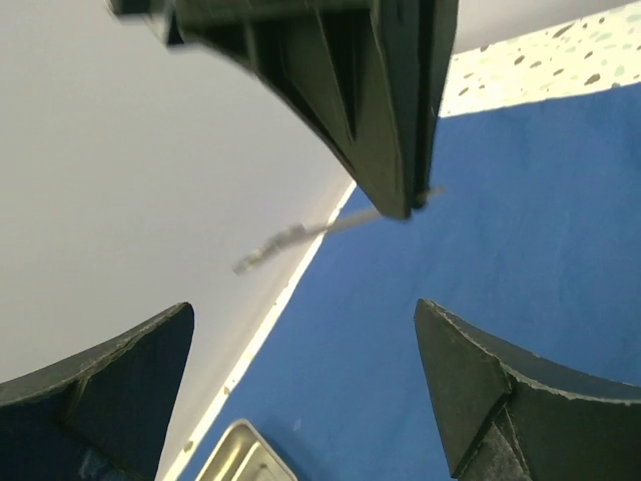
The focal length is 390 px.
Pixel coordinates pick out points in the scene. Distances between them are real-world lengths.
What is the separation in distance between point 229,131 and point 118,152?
6.29 inches

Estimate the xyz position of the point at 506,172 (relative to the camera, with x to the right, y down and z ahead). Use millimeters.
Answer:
(224, -89, 486)

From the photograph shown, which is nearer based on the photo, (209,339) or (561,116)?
(561,116)

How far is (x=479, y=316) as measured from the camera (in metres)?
0.397

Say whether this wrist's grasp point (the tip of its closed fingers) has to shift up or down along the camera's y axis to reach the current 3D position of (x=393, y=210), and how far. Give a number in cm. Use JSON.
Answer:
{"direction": "up", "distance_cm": 3.7}

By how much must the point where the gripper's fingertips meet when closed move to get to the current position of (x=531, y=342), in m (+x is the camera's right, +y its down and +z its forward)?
(0.193, 0.064, 0.201)

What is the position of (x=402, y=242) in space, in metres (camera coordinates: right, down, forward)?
(0.102, -0.003, 0.533)

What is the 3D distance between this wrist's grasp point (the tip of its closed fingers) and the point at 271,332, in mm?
474

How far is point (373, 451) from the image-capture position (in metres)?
0.385

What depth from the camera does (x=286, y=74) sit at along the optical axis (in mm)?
154

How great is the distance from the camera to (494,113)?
0.568 meters

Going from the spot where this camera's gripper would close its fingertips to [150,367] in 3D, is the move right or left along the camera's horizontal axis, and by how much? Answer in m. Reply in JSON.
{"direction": "left", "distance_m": 0.042}

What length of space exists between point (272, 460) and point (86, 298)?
313 millimetres

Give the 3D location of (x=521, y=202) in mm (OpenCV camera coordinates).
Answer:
(222, -47, 445)

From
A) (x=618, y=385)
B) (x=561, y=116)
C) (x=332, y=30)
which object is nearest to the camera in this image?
(x=618, y=385)

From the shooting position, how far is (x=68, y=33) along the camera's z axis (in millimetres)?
456

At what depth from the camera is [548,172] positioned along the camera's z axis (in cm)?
44.4

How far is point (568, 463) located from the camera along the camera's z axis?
61mm

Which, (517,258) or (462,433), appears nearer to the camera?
(462,433)

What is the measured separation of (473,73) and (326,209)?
350 millimetres

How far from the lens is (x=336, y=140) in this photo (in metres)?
0.154

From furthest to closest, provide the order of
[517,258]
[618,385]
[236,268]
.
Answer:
[236,268]
[517,258]
[618,385]

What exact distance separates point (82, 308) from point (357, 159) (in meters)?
0.493

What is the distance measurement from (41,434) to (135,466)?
0.137 ft

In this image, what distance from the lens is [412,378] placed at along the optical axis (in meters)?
0.404

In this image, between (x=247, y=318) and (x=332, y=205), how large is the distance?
0.808ft

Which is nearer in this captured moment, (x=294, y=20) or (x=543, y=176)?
(x=294, y=20)
